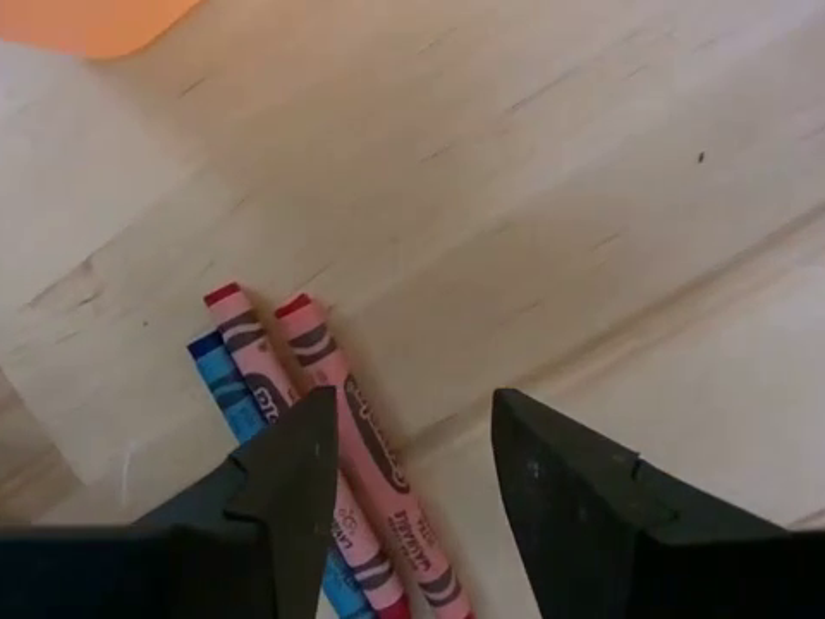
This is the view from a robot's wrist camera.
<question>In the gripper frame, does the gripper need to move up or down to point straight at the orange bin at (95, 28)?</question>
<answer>It's up.</answer>
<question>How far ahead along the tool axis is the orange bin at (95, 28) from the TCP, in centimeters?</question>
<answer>Estimated 3.5 cm.</answer>
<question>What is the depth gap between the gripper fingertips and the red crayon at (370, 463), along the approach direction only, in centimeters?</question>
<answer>That'd be 0.5 cm.</answer>
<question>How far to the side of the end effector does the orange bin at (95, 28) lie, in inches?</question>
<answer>It's 2.7 in left.</answer>
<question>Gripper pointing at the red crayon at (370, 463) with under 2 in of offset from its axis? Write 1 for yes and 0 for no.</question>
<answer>1</answer>
